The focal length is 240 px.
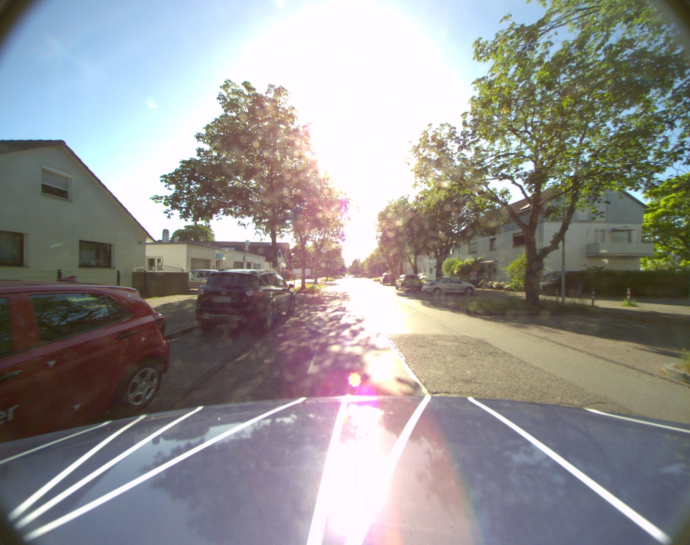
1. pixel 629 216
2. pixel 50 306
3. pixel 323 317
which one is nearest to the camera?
pixel 50 306

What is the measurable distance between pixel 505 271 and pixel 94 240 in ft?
104

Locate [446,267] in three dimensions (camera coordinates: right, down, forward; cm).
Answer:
(1392, -113, 3357)

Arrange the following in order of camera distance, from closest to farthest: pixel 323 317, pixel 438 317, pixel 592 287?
1. pixel 323 317
2. pixel 438 317
3. pixel 592 287

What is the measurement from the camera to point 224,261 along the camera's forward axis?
77.3 feet

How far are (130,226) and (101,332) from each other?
14500mm

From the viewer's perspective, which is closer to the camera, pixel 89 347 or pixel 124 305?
pixel 89 347

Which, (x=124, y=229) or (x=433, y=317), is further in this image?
(x=124, y=229)

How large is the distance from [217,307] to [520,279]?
23136mm

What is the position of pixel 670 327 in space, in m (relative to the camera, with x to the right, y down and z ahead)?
(10.19, 1.66, 7.60)

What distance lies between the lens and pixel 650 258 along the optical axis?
2316 centimetres

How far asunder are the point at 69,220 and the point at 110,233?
1.79m

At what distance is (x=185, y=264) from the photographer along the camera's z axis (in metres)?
18.1

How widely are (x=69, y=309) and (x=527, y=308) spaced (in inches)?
523

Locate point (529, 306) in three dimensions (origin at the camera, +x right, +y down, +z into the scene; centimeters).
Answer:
(791, 135, 1046)

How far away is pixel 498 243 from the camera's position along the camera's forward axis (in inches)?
1036

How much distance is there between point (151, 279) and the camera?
11.3 m

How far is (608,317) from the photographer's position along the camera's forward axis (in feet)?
30.7

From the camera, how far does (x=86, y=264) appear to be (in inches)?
455

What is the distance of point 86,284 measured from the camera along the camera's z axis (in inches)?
435

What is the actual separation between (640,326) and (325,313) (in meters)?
10.7

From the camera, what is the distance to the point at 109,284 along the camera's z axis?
12.1m

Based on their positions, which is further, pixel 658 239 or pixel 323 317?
pixel 658 239
